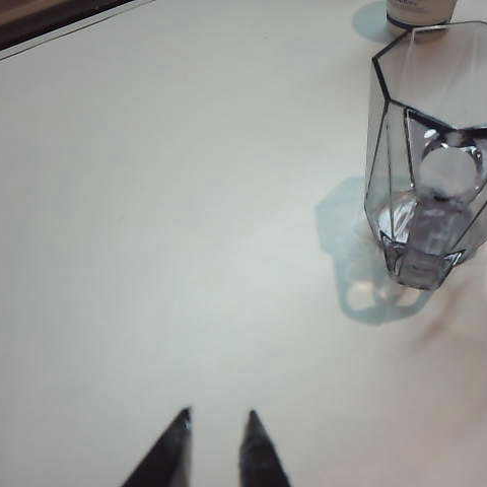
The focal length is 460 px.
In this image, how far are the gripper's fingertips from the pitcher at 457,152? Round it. 13 cm.
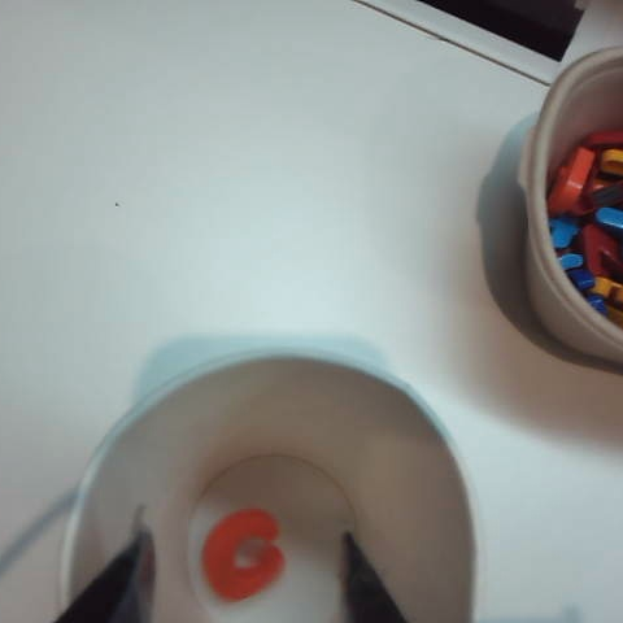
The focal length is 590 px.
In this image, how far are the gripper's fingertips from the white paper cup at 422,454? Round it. 4 cm.
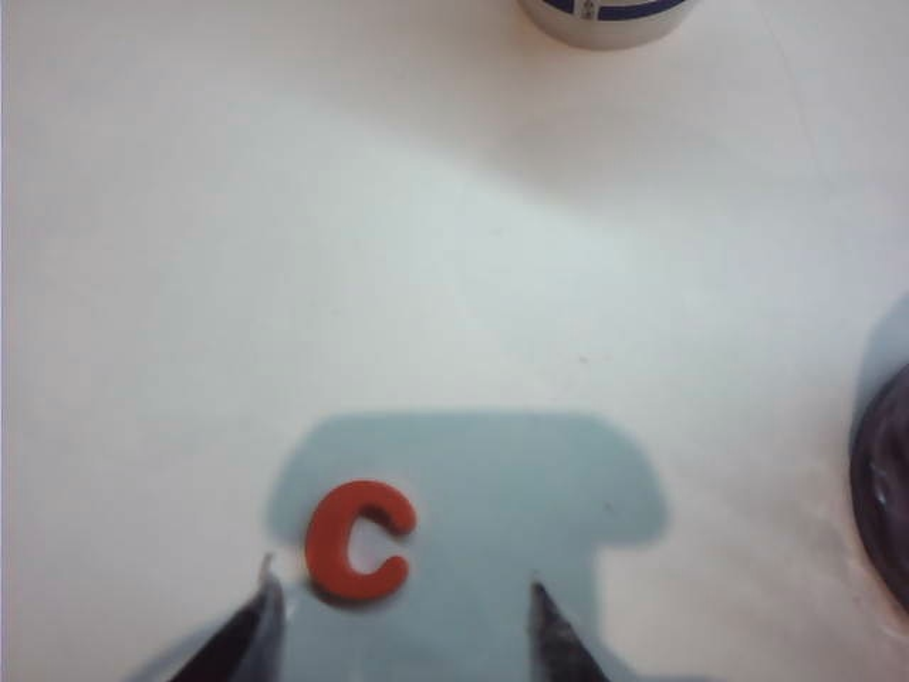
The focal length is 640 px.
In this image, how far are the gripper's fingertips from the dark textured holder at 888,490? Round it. 10 cm.
